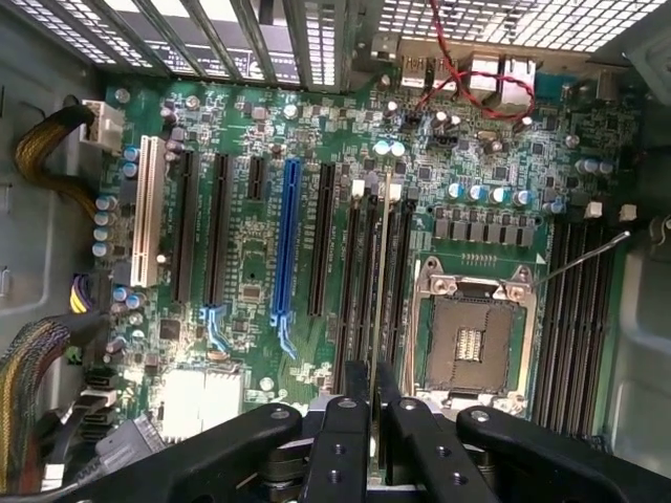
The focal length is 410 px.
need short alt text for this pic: Black gripper over a motherboard in an open PC case
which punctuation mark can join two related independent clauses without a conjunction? A semicolon
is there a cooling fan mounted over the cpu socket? No, there's no fan over the socket.
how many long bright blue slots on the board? There is one long bright blue slot.
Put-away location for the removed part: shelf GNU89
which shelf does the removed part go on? Shelf GNU89
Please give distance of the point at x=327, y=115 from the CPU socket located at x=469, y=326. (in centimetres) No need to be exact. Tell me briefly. Estimated: 15 cm.
